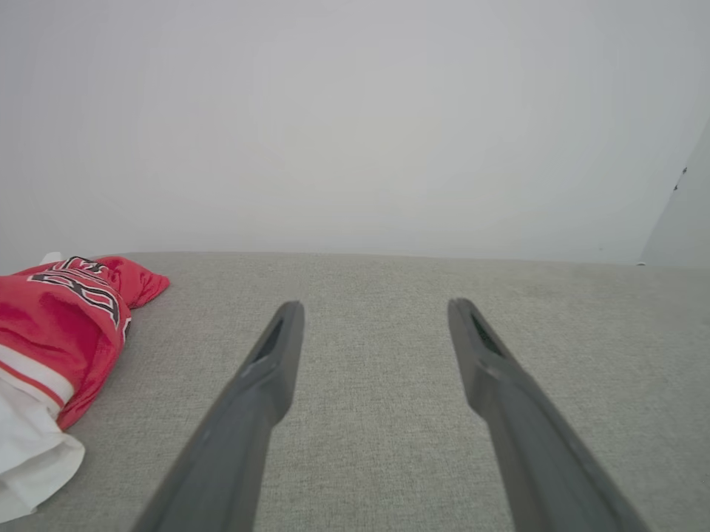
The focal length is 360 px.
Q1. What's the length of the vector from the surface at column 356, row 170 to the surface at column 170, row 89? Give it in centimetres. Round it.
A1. 27

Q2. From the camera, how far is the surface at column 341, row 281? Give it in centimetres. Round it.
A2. 38

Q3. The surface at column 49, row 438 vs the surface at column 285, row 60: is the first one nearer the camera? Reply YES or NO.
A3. YES.

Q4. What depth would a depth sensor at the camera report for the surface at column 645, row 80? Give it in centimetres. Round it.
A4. 53

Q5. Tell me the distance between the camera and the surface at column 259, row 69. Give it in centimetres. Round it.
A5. 47

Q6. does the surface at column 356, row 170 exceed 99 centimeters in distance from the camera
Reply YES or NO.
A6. NO.

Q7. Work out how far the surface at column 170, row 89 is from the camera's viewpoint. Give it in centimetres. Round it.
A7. 47

